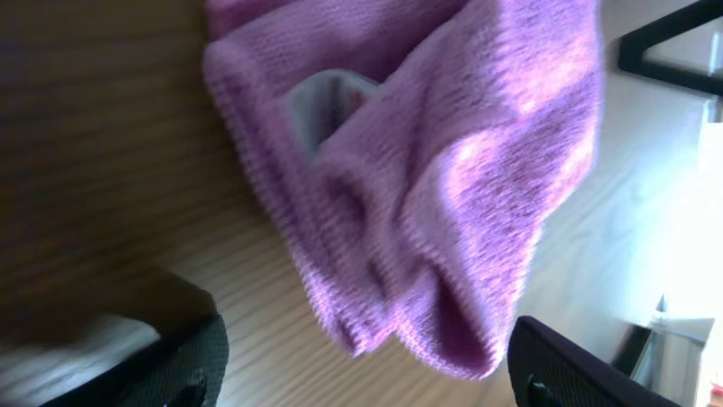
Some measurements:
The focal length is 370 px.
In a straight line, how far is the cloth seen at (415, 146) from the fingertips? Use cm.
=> 5.0 centimetres
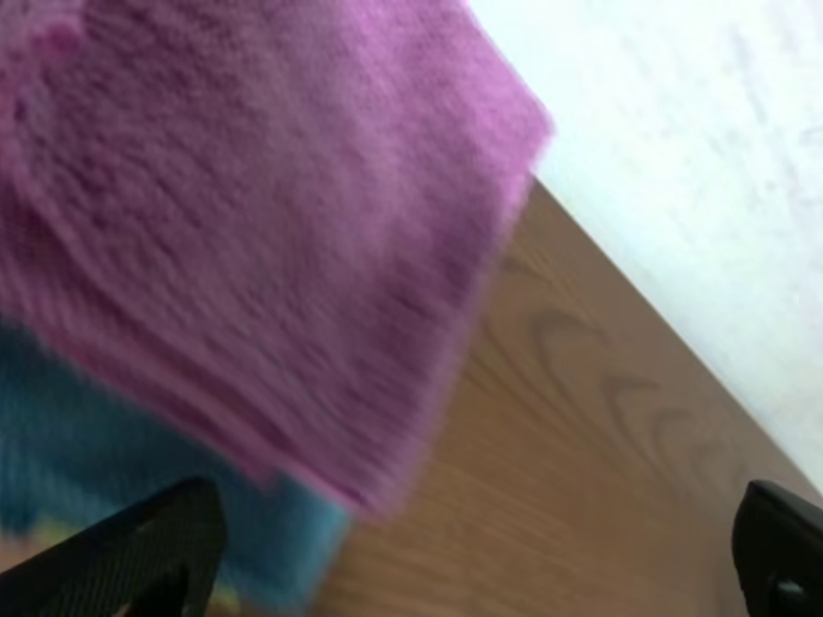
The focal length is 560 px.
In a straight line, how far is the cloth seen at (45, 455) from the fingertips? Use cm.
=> 17.1 centimetres
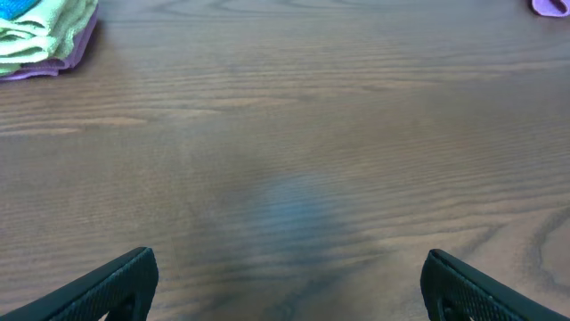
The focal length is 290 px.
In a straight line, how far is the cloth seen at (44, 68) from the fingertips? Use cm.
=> 36.5 centimetres
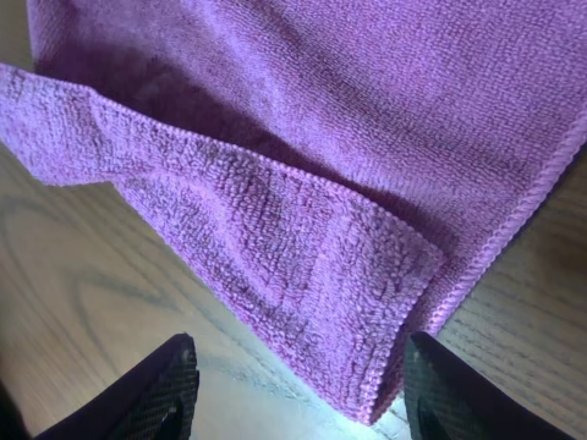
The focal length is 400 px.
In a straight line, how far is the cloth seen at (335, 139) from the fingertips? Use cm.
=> 7.5 centimetres
